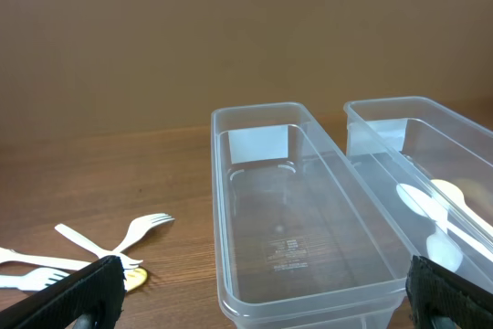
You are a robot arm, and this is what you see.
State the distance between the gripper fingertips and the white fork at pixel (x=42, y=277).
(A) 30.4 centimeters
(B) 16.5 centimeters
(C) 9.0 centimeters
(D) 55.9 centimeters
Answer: A
